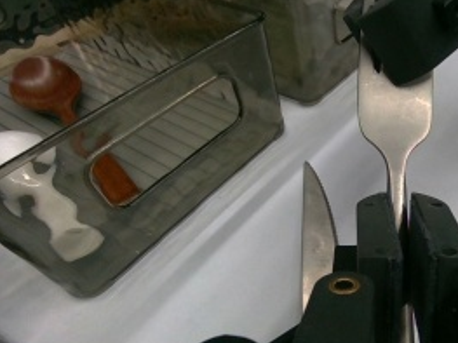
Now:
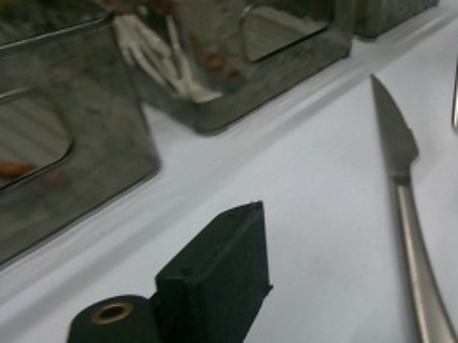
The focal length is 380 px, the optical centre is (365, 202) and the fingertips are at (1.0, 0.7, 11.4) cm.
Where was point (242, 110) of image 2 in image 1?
[134, 253]
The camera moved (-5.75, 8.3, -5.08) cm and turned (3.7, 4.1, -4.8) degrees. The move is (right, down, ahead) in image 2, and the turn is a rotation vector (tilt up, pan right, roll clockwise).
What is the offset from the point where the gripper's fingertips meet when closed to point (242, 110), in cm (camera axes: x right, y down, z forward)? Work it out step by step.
Same point in image 1: (134, 253)
Lens distortion: small
Without the rotation = (134, 253) rotated by (-3.7, -4.1, 4.8) degrees = (88, 259)
Shift in x = 88 − 242 = -154 px
Pixels from centre = 88 − 365 = -277 px
Depth = (focal length × move right − pixels from centre × move ahead) / shift = (380 × (-5.75) − (-277) × (-5.08)) / (-154) = (-2185 − 1407.16) / (-154) = -3592.16 / (-154) = 23.3 cm
Right of the camera = (x − centre x) × depth / focal length = (242 − 365) × 23.3 / 380 = -7.5 cm
Down from the camera = (y − centre y) × depth / focal length = (110 − 202) × 23.3 / 380 = -5.6 cm
From the fingertips = (right, down, depth) − fingertips = (-7.5, -5.6, 23.3) − (1.0, 0.7, 11.4) = (-8.5, -6.3, 11.9) cm
Between the fingers? no
